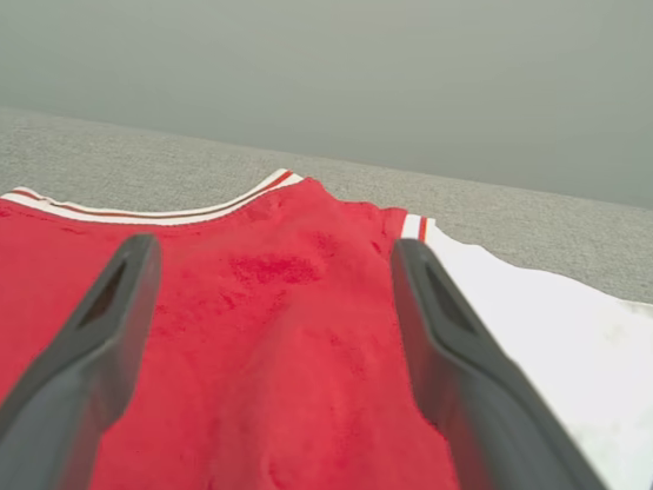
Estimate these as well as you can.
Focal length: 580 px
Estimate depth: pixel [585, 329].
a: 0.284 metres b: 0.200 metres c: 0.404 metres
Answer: a
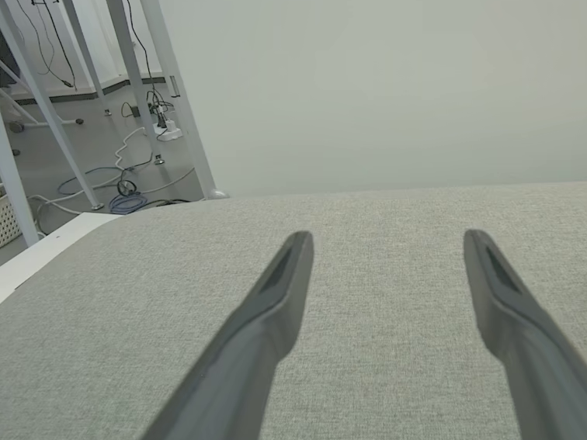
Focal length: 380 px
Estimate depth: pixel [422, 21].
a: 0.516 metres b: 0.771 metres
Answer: a
